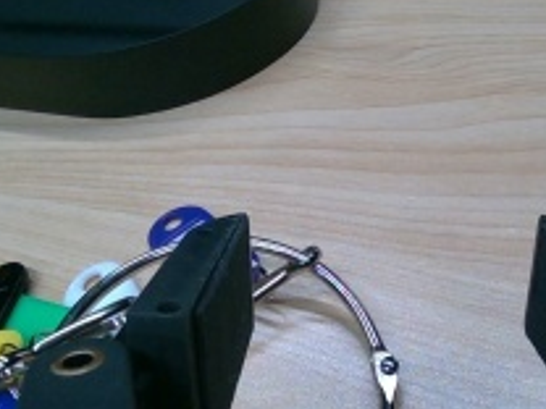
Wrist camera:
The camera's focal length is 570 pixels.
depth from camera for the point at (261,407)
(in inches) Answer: 5.5 in
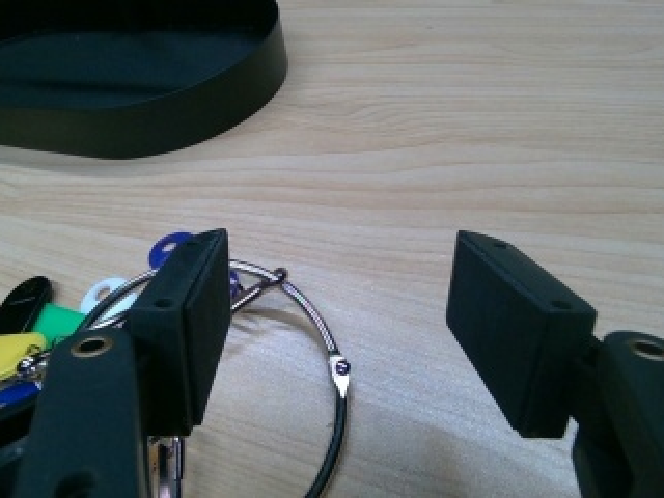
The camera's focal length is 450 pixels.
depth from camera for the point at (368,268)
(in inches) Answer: 6.5 in
